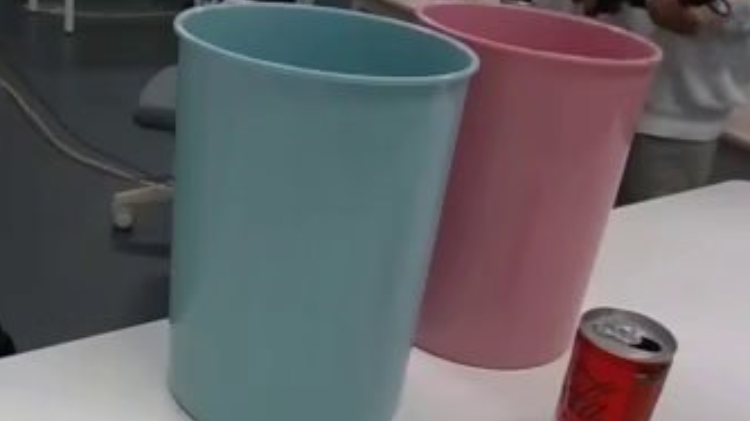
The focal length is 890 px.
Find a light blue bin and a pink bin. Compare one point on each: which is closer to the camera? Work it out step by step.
Light blue bin: pixel (311, 183), depth ~ 38.6 cm
Pink bin: pixel (548, 129), depth ~ 49.2 cm
Depths: 38.6 < 49.2
Closer to the camera: light blue bin
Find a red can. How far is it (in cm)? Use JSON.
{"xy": [615, 372], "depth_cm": 41.9}
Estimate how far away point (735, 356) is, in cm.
63.8
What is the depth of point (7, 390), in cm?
46.6
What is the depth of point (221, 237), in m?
0.409
